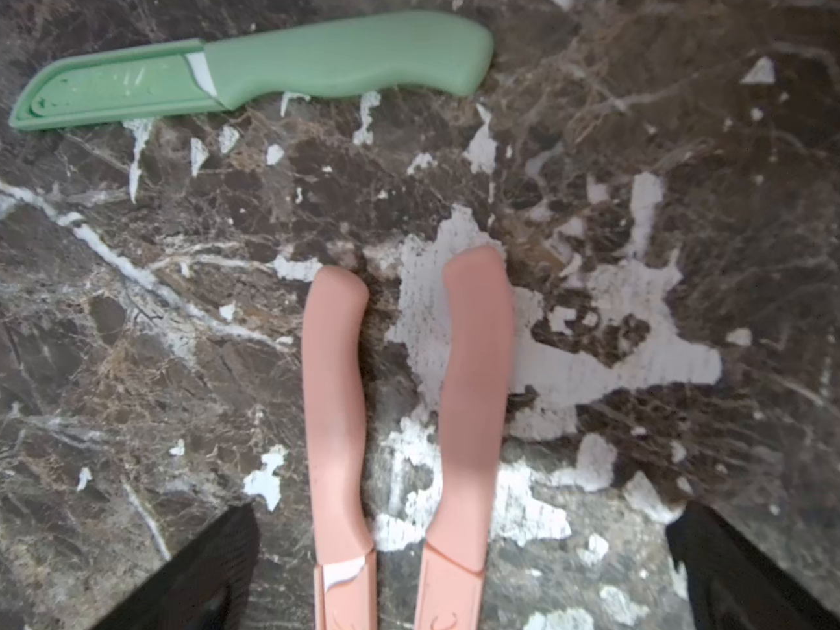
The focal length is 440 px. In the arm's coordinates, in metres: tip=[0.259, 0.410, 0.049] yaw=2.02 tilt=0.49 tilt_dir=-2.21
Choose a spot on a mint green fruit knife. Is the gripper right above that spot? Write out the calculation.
Mint green fruit knife: at (350, 57)
Where the gripper would land: (493, 468)
Gap right in the image ≈ -0.040 m
Gap up in the image ≈ 0.108 m
Image right, in the arm's axes = (cos(yaw), sin(yaw)) = (cos(2.02), sin(2.02)) = (-0.434, 0.901)
Image up, in the arm's axes = (-sin(yaw), cos(yaw)) = (-0.901, -0.434)
Move = gap right * image right + gap up * image up = -0.040 * (-0.434, 0.901) + 0.108 * (-0.901, -0.434) = (-0.080, -0.083) m
Target = tip + move = (0.259, 0.410) + (-0.080, -0.083) = (0.179, 0.327) m
Length of the move = sqrt((-0.080)^2 + (-0.083)^2) = 0.115 m
Lined up (within 0.02 m)? 0.115 >= 0.02, so no
